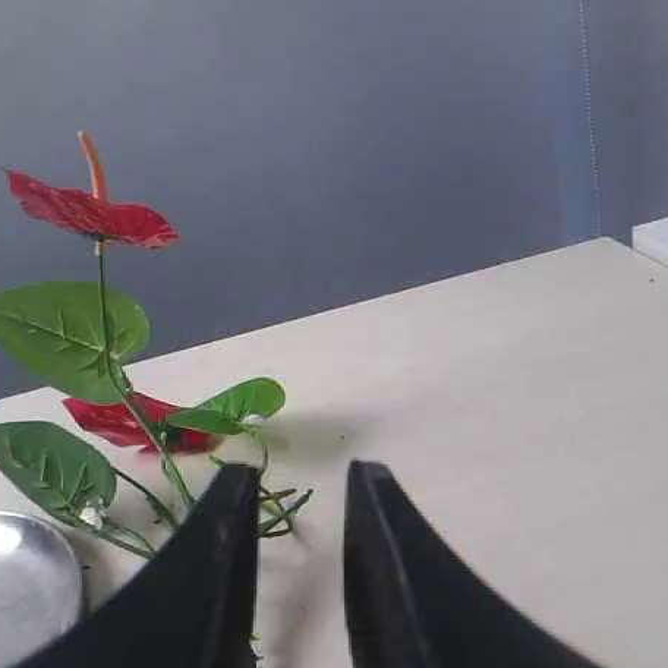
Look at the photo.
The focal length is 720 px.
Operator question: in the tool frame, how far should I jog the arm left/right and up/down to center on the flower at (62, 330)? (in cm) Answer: 14.5 centimetres to the left, 8.8 centimetres down
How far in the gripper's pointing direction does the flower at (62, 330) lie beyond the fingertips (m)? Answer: roughly 0.313 metres
